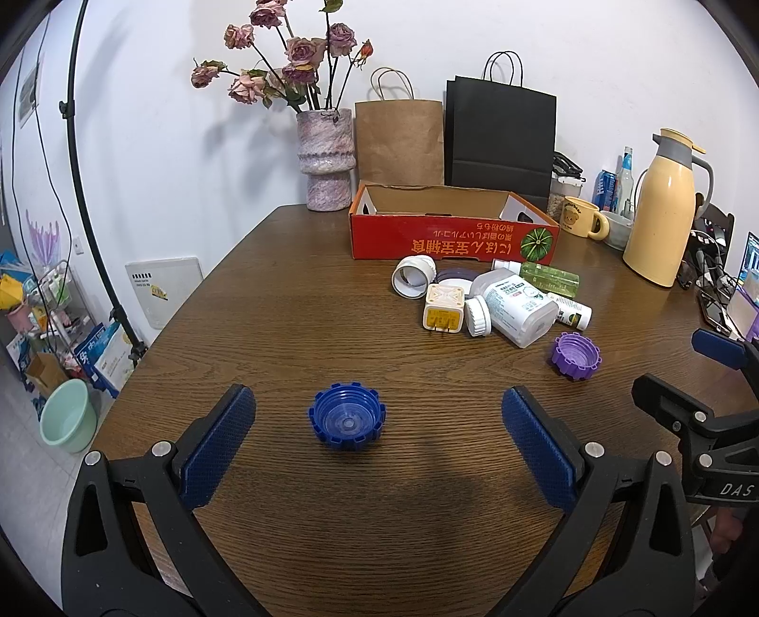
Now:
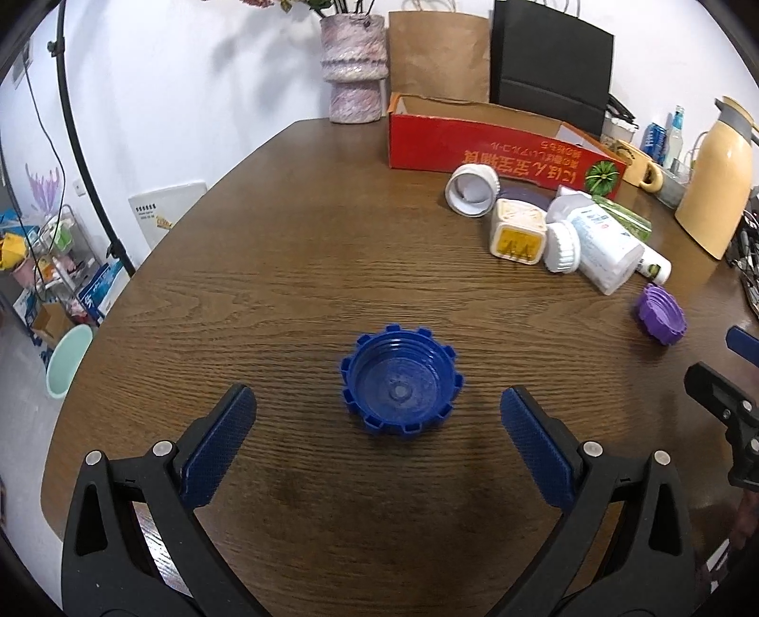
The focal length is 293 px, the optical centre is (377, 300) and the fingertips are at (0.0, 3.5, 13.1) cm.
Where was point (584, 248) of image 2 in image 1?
[498, 315]
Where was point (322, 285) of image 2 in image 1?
[299, 358]
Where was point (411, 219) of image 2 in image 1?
[366, 305]
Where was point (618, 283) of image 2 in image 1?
[533, 337]
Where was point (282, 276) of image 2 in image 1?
[271, 351]
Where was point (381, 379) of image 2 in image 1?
[336, 416]
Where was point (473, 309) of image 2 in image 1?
[404, 370]
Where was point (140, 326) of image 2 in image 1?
[164, 383]
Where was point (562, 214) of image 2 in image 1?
[481, 290]
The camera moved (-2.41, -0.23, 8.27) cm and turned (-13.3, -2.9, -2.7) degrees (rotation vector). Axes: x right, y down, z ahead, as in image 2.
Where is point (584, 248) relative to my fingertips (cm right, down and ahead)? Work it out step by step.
Match in image 1: (498, 315)
Lens distortion: too large to triangulate
Estimated depth ≈ 18.1 cm
Right of the camera ≈ 15.9 cm
Down from the camera ≈ -4.0 cm
Offset = (right, down, depth) - fingertips = (15.9, -4.0, 18.1) - (0.0, 3.5, 13.1) = (15.9, -7.5, 5.0) cm
Between the fingers? no
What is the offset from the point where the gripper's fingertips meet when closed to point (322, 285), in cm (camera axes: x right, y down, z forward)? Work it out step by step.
Match in image 1: (299, 358)
Lens distortion: small
Corrected for the turn = (299, 358) rotated by (13.3, 2.9, 2.7) degrees = (315, 286)
Shift in x = 315 - 322 = -7 px, too small to triangulate
Estimated depth ≈ 19.0 cm
Right of the camera = (x - centre x) × depth / focal length = (322 - 377) × 19.0 / 293 = -3.6 cm
Down from the camera = (y - centre y) × depth / focal length = (285 - 300) × 19.0 / 293 = -1.0 cm
Offset = (right, down, depth) - fingertips = (-3.6, -1.0, 19.0) - (0.0, 3.5, 13.1) = (-3.6, -4.5, 5.9) cm
Between the fingers? no
